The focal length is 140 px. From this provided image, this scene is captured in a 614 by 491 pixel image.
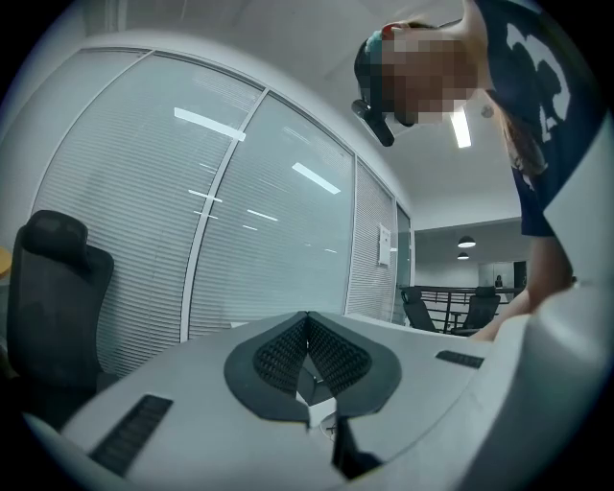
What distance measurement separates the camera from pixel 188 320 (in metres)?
0.51

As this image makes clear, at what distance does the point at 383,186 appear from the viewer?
5.941ft

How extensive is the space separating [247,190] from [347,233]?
0.85 m

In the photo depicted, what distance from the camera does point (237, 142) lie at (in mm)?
687

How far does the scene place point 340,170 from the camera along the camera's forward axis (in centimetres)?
122.8

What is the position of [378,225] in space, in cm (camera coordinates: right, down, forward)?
(83.6, -21.1, 158.5)

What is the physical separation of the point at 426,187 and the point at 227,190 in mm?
3586

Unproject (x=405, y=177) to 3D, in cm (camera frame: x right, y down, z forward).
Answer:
(210.8, -141.6, 259.9)

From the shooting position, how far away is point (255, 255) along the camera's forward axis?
0.74 m

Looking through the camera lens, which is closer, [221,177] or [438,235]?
[221,177]

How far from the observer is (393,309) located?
1768 millimetres

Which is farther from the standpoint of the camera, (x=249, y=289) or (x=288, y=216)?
(x=288, y=216)

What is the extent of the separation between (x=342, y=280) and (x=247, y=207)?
0.87 m

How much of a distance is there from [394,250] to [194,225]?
2.18 metres

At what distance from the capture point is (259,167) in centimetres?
77.6

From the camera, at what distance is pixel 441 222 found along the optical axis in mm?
2193

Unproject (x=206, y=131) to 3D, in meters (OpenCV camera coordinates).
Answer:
(-0.547, -0.615, 0.579)

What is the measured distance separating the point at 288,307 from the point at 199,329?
498 millimetres

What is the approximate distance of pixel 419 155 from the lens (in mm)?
2095

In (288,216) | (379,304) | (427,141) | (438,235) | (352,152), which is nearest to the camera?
(288,216)

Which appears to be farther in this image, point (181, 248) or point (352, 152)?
point (352, 152)

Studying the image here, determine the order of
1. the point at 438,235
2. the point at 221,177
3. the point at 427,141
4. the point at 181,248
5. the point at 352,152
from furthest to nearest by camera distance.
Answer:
the point at 438,235
the point at 427,141
the point at 352,152
the point at 221,177
the point at 181,248

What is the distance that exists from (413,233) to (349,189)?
2145mm
